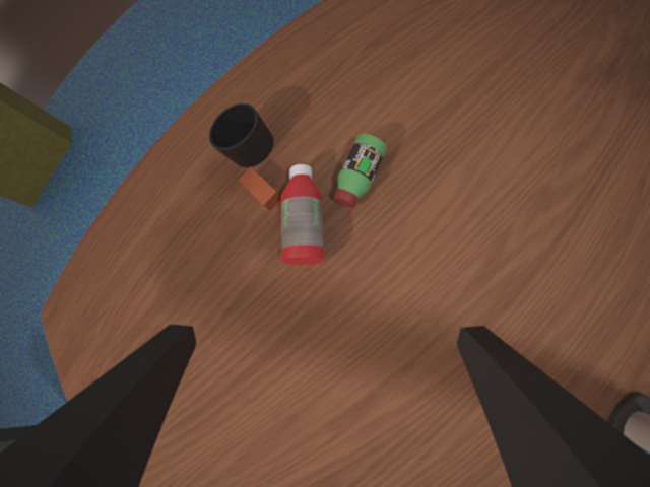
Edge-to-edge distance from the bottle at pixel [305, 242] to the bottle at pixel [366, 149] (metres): 0.016
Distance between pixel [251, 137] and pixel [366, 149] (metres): 0.164
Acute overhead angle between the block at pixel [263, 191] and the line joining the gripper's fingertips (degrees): 46
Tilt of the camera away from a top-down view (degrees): 20
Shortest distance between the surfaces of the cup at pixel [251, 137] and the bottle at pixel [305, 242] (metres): 0.069
